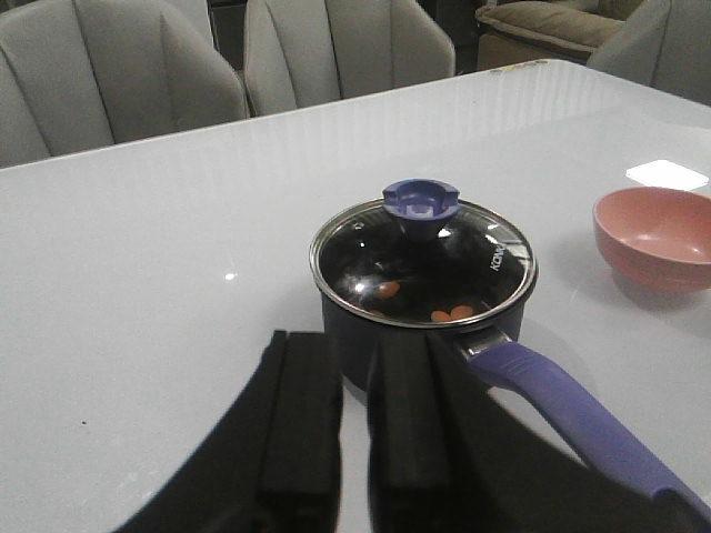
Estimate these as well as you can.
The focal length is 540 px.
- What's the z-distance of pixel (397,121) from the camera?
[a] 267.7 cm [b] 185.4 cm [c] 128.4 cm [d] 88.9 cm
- d
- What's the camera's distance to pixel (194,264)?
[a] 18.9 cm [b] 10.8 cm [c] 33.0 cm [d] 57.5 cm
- d
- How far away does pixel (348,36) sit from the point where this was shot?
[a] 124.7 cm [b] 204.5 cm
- a
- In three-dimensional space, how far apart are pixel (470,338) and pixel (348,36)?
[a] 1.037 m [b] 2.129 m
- a
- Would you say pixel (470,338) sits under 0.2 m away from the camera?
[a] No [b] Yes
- a
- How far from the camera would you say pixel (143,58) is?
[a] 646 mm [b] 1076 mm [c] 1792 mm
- b
